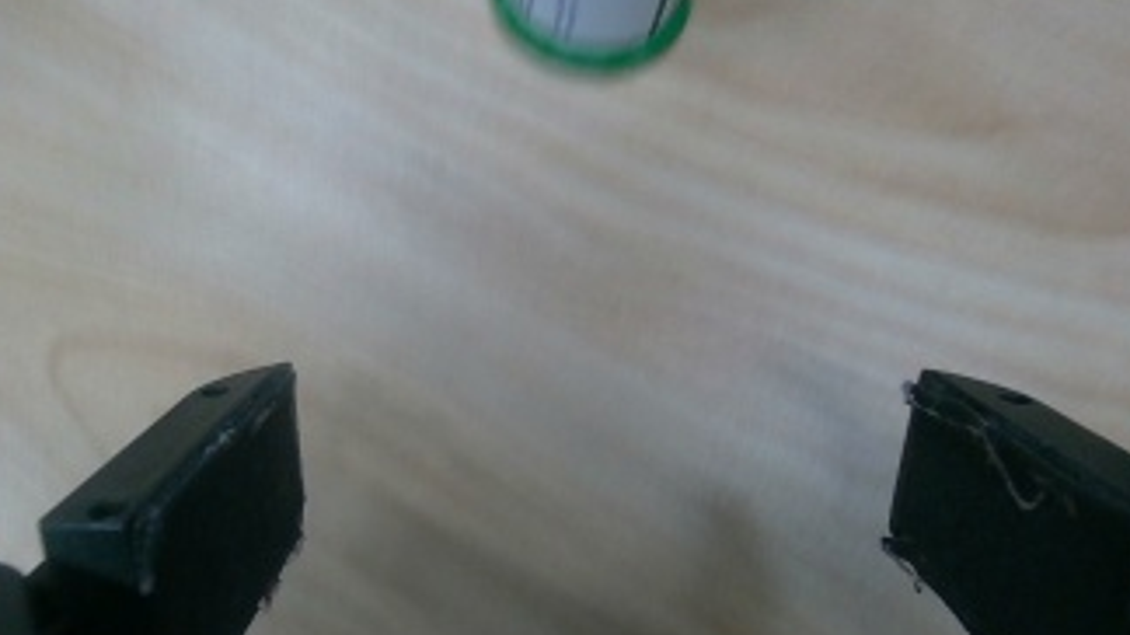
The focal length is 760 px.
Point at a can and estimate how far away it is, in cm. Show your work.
Pixel: (591, 8)
Endpoints: (496, 12), (688, 12)
Apparent span = 688 − 496 = 192 px
Physical span ≈ 3.6 cm
Depth = focal length × physical span ÷ apparent span = 760 × 3.6 ÷ 192 = 14.2 cm
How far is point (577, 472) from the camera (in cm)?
11.9
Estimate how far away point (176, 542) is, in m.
0.067
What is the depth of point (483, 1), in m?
0.145
